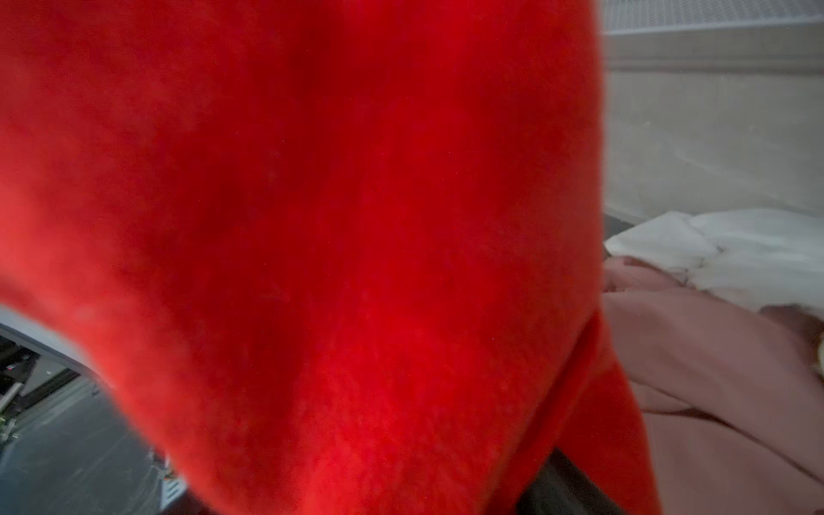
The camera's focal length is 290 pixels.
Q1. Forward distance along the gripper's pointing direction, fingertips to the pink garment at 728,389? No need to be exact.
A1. Close to 4 in.

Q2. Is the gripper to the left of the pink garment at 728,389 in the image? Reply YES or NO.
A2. YES

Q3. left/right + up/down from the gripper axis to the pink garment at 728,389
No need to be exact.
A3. Shift 12 in right and 5 in down.

